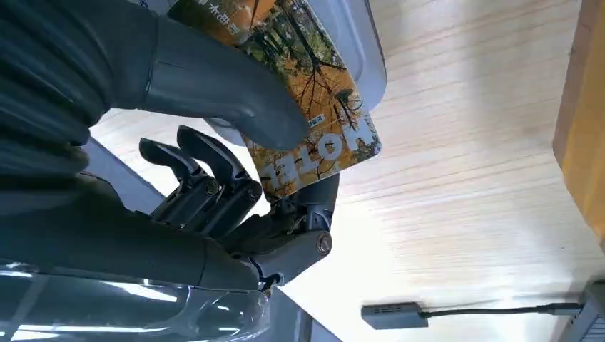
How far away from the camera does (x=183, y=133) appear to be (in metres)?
0.148

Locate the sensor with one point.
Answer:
(357, 43)
